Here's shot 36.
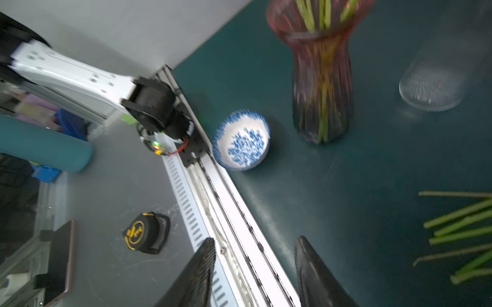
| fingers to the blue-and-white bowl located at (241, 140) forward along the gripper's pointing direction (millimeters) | 282 |
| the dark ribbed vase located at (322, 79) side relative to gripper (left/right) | right |
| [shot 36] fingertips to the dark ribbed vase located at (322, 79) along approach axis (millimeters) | 197 |
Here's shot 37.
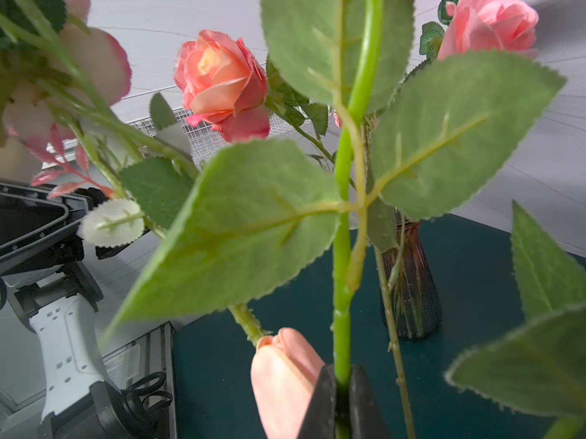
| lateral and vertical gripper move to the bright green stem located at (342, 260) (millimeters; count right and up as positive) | 2, 42 |
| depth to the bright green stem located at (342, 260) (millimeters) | 82 |
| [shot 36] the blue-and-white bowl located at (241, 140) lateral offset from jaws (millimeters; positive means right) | -21 |
